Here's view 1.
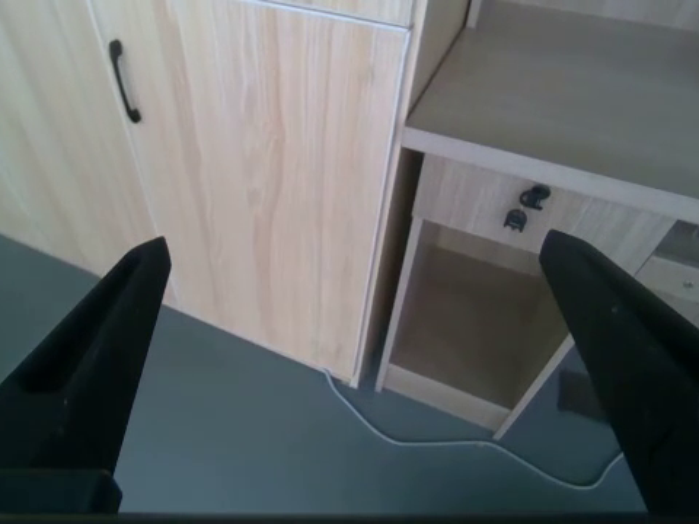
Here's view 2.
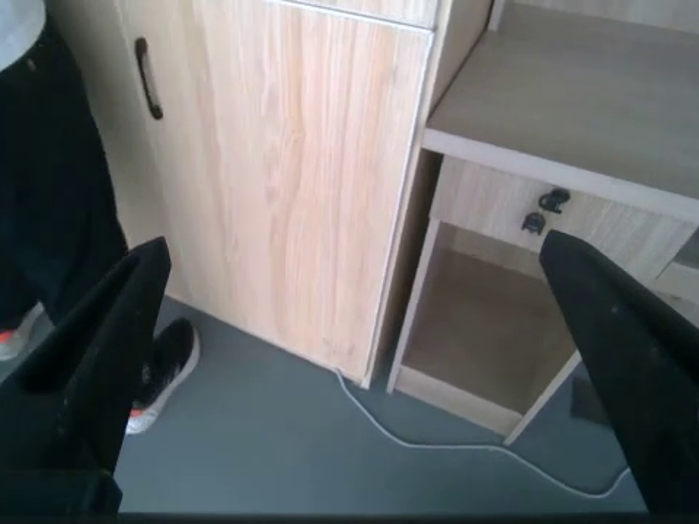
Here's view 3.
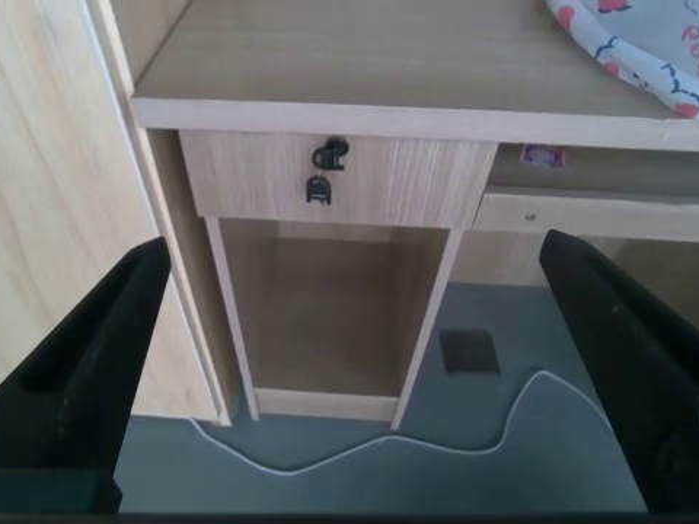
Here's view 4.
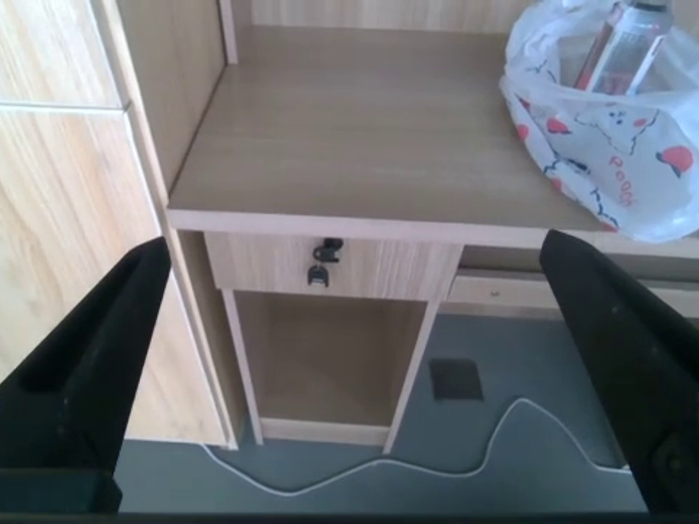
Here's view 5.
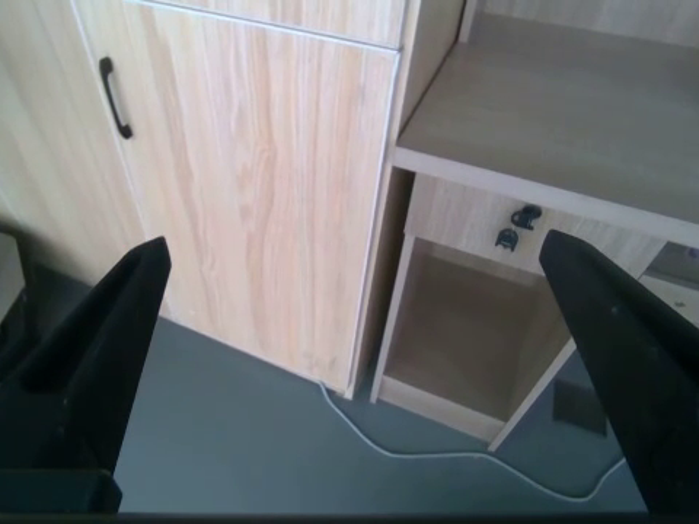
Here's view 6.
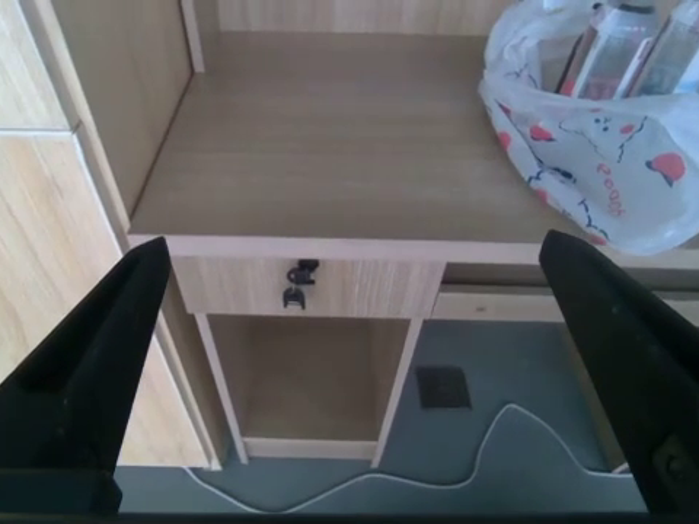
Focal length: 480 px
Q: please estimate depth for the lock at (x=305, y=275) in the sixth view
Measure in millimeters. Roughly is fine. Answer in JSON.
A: {"value_mm": 489}
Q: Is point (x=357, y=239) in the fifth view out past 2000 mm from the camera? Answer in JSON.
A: {"value": false}
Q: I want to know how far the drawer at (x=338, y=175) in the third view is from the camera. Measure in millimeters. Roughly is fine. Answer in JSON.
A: {"value_mm": 459}
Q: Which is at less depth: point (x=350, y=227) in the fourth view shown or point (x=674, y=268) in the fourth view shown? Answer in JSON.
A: {"value": "point (x=350, y=227) in the fourth view shown"}
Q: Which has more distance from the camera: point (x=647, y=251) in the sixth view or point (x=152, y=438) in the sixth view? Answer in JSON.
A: {"value": "point (x=152, y=438) in the sixth view"}
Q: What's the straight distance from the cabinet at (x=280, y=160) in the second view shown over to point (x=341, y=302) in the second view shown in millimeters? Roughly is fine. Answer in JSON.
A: {"value_mm": 292}
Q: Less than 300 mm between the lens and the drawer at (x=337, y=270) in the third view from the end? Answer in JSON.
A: {"value": false}
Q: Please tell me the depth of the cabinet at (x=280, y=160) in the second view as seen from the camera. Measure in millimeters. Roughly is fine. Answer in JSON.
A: {"value_mm": 713}
